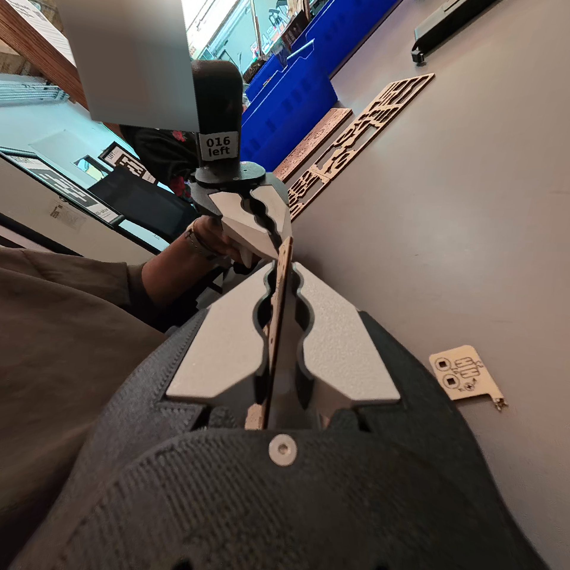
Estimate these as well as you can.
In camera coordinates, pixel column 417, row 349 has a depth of 14.3 cm.
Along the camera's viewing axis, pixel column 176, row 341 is 8.0 cm out.
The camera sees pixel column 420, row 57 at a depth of 31.6 cm.
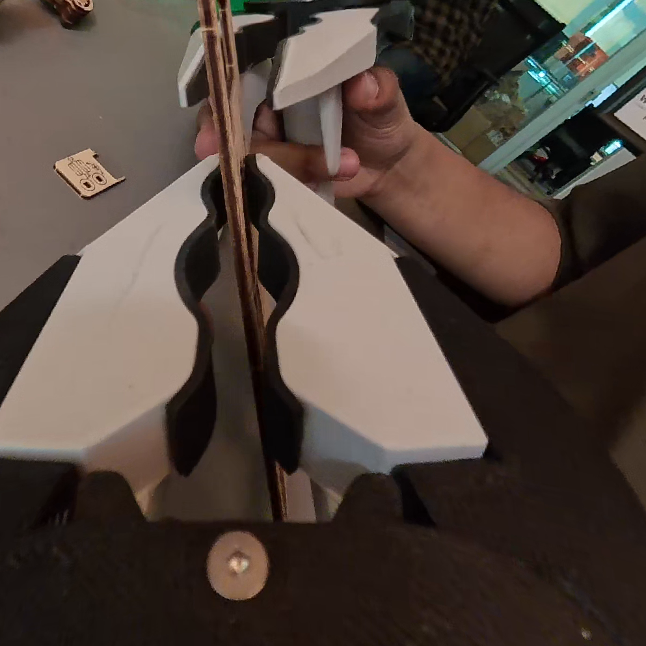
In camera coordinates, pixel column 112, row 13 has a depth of 31.5 cm.
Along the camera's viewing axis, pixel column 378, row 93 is 22.5 cm out.
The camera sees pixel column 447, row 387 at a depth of 7.9 cm.
